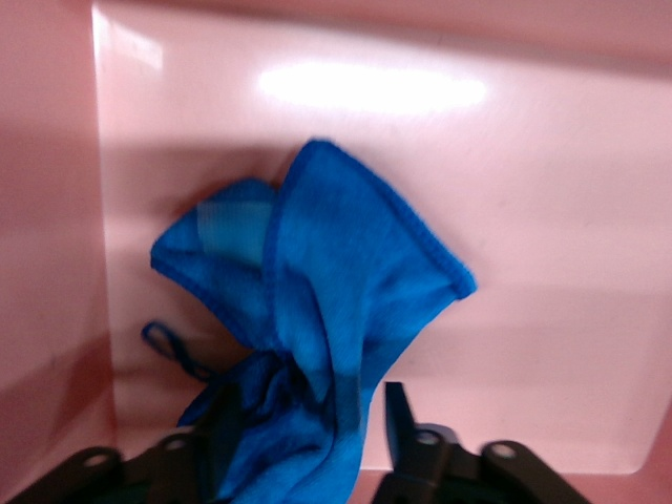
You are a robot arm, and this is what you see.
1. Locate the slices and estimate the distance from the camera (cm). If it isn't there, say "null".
null
2. How far into the scene is the rag located at x=316, y=316, counting from the camera, in cm? A rough figure will do. If it isn't there, say "null".
17
